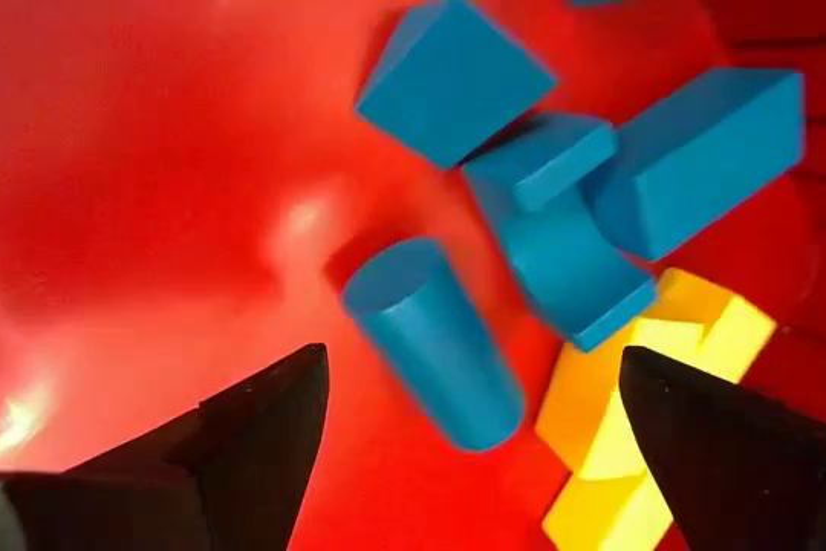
| the plain blue block seen at [412, 311] up/down offset (gripper frame) (cm; count down as positive) | -0.8 |
| the plain blue block seen at [412, 311] along-axis offset from fingertips (cm) | 1.2 |
| gripper-frame vertical shift to the yellow block seen at [608, 515] (cm; count down as positive) | 10.0 |
| remaining TCP advance to the yellow block seen at [608, 515] (cm) | 5.7 |
| sideways offset of the yellow block seen at [608, 515] from fingertips (cm; use signs: + is left) | -6.1 |
